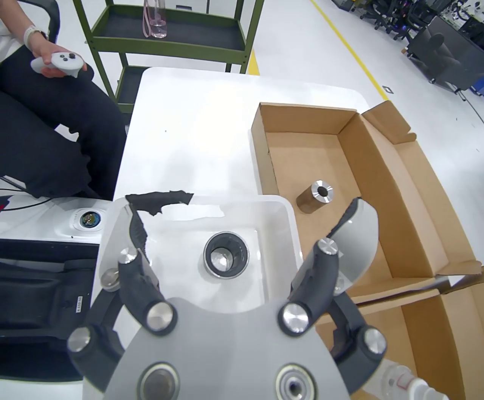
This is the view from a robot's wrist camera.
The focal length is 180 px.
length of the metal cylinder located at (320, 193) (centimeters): 6
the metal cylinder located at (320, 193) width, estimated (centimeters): 3
